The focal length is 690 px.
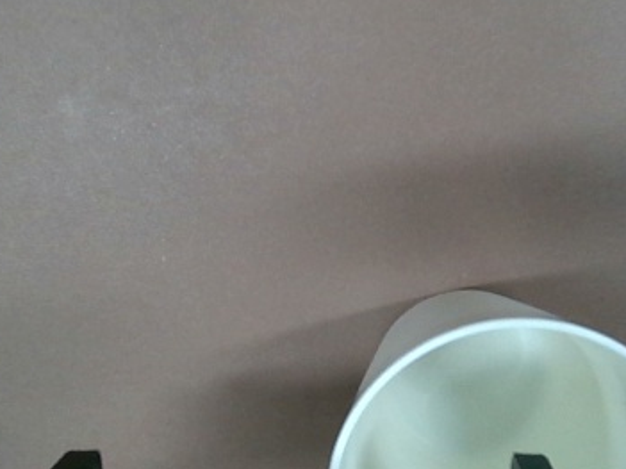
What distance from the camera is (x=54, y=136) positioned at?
0.716 feet

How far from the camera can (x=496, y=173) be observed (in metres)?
0.210

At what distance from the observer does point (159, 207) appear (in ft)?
0.716

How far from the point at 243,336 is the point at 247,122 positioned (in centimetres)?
6.7

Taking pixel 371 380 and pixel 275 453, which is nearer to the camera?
pixel 371 380

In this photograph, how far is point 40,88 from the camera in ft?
0.712

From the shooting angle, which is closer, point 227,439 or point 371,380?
point 371,380

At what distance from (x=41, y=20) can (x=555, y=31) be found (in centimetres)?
15.6

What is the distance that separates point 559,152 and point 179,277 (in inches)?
4.89

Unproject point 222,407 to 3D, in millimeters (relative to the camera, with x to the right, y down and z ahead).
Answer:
(-29, 55, 224)

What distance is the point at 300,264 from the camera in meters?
0.217

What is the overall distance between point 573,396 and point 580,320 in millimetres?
27

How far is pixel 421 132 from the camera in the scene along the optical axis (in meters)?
0.210

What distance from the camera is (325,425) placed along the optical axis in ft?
0.729

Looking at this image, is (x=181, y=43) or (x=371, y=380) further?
(x=181, y=43)

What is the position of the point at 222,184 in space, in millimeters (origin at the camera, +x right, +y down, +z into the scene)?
(-28, -16, 216)

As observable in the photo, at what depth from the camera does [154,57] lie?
21.4 cm

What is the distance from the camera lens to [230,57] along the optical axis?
0.695 ft

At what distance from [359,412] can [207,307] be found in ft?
0.294

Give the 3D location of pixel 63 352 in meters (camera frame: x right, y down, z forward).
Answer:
(-0.080, 0.038, 0.226)

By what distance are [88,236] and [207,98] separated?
57 millimetres
